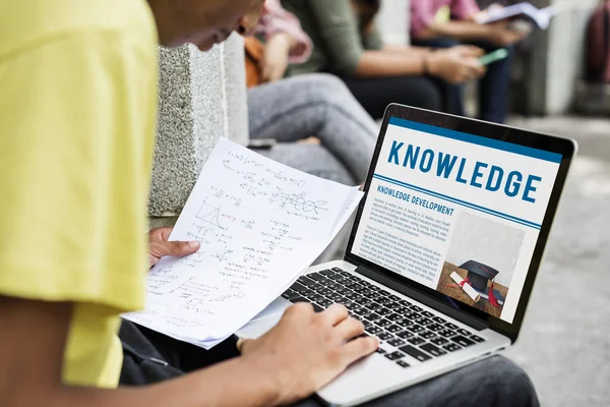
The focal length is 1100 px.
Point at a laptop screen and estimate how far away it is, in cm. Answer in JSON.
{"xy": [456, 213], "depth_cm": 123.9}
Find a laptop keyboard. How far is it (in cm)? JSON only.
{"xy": [383, 316], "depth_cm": 121.0}
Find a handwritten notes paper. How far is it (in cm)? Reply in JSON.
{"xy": [241, 244], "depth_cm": 131.4}
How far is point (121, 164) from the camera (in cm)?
89.7
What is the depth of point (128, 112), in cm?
89.2
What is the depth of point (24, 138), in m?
0.864
